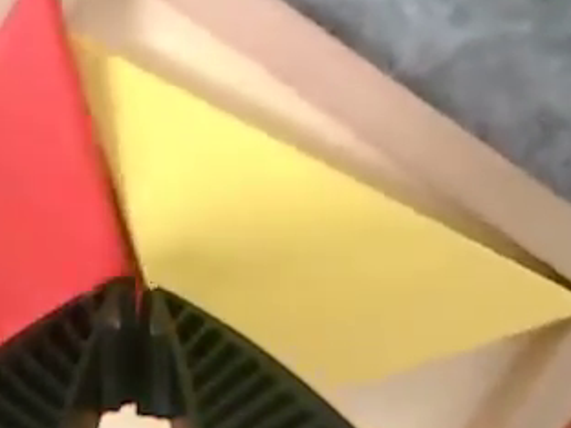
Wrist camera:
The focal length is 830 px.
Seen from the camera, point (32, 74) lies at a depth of 125mm.
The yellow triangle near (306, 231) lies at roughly 137mm from the camera.
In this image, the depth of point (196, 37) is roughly 134mm.
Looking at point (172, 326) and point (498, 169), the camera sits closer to point (172, 326).
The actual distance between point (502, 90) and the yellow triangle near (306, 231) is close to 42mm.
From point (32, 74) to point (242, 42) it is 34mm.
